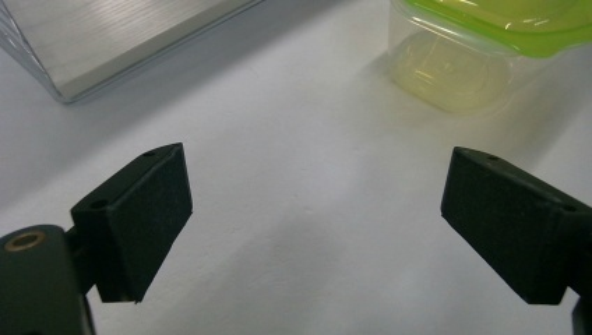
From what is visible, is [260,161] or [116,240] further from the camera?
[260,161]

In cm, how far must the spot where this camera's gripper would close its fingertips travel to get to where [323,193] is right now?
3.9

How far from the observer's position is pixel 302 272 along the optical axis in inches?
5.13

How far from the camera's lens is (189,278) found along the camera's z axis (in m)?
0.130

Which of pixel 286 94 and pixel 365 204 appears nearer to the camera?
pixel 365 204

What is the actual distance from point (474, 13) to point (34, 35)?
0.250m

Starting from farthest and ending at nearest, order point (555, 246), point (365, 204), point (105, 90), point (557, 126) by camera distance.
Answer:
1. point (105, 90)
2. point (557, 126)
3. point (365, 204)
4. point (555, 246)

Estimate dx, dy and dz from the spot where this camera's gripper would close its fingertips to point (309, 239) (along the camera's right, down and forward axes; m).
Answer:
(-0.004, 0.031, 0.026)

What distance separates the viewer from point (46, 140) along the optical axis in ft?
0.558

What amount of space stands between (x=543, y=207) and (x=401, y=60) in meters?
0.149

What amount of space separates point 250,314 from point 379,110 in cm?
12.4

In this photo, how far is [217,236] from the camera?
13.9cm

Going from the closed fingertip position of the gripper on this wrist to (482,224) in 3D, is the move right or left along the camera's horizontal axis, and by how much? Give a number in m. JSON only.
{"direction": "right", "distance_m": 0.041}

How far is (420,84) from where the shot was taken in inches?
7.17

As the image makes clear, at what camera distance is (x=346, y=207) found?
0.475 ft

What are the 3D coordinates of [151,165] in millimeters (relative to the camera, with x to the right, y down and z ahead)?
(-39, -1, 81)

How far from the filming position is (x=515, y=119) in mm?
169

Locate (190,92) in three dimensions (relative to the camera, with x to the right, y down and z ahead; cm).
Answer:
(-6.4, -4.5, 18.3)

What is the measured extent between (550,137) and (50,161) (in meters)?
0.271

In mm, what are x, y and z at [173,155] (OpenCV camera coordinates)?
(-36, -4, 88)

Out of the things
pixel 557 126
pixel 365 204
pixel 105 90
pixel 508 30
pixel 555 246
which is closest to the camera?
pixel 555 246

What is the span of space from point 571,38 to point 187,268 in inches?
6.86

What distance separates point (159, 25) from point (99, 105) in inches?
2.47

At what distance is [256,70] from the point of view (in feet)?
0.627

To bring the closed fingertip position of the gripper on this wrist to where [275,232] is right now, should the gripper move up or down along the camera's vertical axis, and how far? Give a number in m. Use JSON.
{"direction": "down", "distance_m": 0.028}

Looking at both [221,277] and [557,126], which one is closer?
[221,277]

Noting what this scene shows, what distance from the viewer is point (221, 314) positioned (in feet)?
0.403
